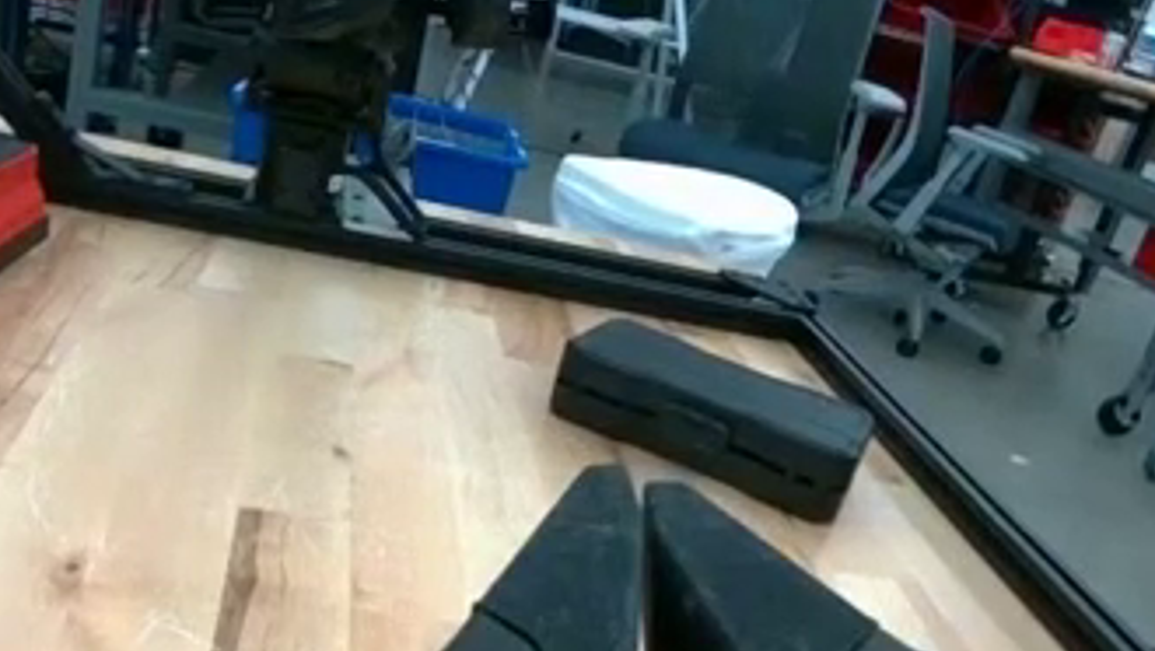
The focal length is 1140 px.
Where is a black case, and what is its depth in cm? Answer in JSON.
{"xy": [656, 393], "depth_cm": 57.5}
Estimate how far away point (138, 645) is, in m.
0.356
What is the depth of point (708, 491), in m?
0.562
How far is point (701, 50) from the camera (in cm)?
324.1
